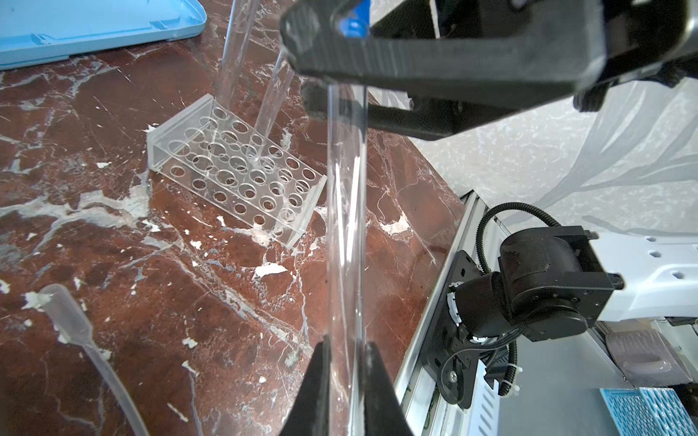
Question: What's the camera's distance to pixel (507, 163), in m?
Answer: 0.502 meters

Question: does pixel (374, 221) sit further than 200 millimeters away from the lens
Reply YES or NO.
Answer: YES

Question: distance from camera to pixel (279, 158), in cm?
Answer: 28.4 centimeters

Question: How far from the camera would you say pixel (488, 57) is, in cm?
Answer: 6.4 centimeters

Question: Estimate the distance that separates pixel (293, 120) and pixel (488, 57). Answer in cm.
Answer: 30.2 centimeters

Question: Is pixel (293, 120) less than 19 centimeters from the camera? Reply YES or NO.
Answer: NO

